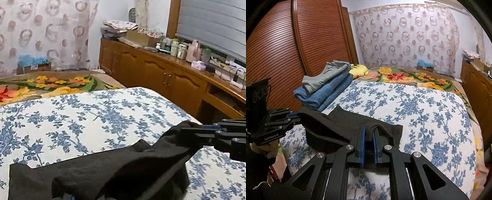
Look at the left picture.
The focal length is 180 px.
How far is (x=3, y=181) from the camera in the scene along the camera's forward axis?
6.90 inches

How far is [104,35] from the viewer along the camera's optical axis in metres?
2.223

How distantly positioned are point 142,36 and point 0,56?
4.878 ft

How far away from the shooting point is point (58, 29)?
1847mm

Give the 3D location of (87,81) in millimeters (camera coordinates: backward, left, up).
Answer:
(-1326, 257, 143)

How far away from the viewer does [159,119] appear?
0.416 m

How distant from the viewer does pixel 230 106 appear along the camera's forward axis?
44.93 inches

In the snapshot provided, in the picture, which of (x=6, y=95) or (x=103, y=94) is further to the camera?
(x=6, y=95)

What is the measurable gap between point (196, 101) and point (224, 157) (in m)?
1.107

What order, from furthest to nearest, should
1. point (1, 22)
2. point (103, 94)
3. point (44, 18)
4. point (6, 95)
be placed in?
point (44, 18) > point (1, 22) > point (6, 95) > point (103, 94)

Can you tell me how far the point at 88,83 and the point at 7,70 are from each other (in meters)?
1.063

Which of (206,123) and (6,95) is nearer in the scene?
(6,95)

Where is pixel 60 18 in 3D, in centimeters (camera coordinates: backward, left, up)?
(-181.5, 62.8, 94.5)

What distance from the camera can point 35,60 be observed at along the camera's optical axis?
1744mm

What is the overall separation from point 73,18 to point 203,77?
1.487 m

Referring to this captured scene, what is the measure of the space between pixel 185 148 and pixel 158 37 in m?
1.873

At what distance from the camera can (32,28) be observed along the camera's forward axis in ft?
5.494

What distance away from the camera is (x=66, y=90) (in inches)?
43.73

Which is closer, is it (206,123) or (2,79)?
(2,79)

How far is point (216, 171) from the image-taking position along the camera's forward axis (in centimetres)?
29.0

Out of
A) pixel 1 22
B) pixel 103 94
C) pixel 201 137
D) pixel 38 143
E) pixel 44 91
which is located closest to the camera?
pixel 201 137

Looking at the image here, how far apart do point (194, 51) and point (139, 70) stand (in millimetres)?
583

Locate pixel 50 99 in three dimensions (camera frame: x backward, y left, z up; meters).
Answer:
(-0.393, 0.164, 0.004)
